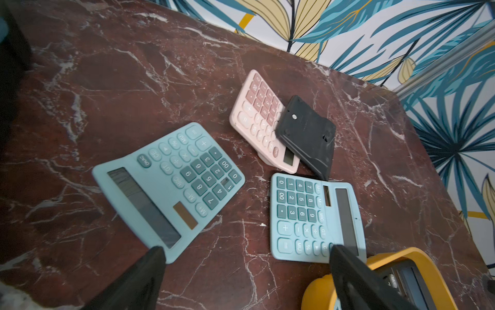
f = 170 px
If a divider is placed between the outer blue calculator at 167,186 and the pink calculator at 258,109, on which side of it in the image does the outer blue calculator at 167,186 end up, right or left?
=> left
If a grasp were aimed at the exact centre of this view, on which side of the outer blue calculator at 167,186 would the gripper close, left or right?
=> right
